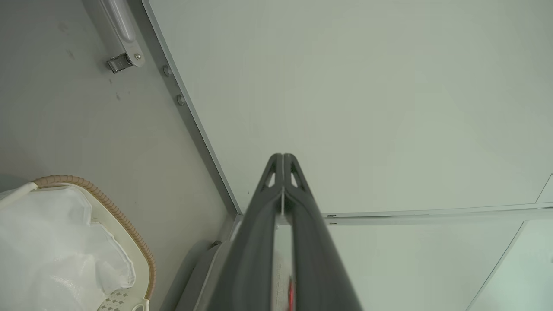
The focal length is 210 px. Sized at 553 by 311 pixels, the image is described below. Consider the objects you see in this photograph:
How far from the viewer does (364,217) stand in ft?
2.78

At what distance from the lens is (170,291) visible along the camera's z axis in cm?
61.5

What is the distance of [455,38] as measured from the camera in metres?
0.46

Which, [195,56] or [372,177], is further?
[372,177]

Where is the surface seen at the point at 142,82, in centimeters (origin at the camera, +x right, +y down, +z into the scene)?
(-38.7, -18.7, 60.0)

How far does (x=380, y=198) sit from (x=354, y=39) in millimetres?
554

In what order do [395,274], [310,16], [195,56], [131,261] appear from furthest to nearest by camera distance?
[395,274] → [195,56] → [310,16] → [131,261]

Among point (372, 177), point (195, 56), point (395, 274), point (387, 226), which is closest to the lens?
point (195, 56)

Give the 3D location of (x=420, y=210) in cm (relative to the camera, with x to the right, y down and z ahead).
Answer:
(52.8, 23.3, 75.6)

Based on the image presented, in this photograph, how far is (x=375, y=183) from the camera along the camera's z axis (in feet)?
2.40

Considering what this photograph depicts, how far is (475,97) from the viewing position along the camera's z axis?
0.52 meters

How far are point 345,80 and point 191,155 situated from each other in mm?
588

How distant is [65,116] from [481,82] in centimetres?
93.7

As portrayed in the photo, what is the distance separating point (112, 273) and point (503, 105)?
97.2 centimetres

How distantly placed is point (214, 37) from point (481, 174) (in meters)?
0.89

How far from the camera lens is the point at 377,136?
632 millimetres

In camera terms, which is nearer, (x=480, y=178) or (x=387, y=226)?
(x=480, y=178)

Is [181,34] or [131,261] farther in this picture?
[181,34]

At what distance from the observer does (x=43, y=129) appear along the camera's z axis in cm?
36.6

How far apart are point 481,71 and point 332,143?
1.331 ft

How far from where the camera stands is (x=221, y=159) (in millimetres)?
797

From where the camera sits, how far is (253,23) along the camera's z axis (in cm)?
53.4

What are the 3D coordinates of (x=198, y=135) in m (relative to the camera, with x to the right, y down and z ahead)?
(-0.309, -0.044, 0.838)
